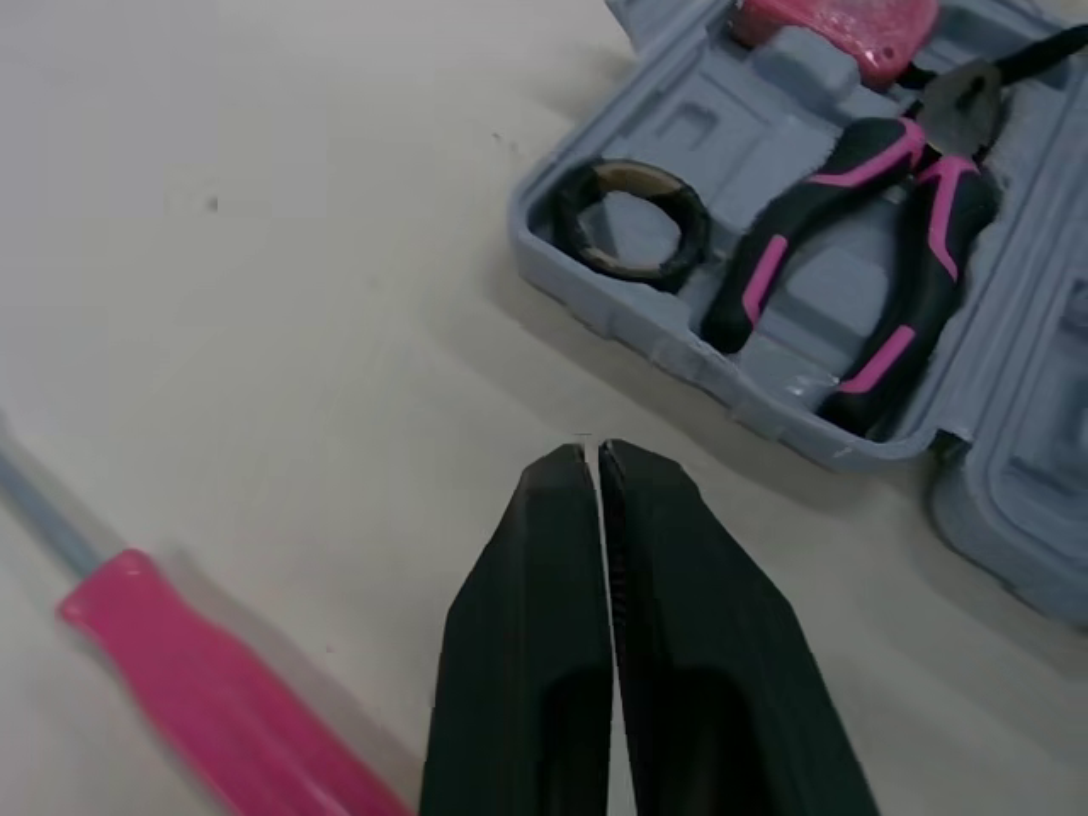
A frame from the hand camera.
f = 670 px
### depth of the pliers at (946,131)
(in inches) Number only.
8.0

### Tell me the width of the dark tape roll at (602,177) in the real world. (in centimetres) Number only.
4.2

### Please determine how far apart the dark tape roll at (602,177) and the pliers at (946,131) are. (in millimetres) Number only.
114

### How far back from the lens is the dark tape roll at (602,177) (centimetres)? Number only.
18.0

